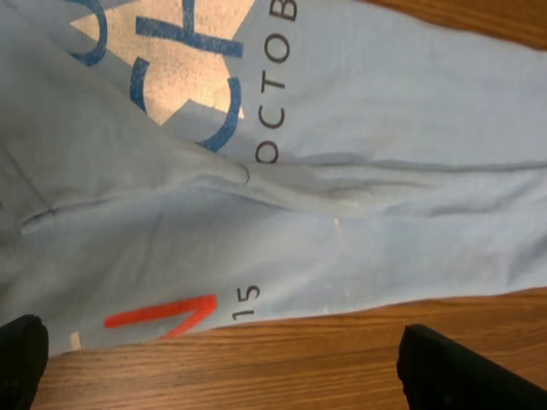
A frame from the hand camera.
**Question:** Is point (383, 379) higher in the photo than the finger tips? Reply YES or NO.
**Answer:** NO

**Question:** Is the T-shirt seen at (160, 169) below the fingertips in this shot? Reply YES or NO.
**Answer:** NO

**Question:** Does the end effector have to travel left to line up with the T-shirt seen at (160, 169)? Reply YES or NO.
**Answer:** YES

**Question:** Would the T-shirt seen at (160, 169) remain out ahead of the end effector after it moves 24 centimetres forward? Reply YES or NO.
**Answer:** NO

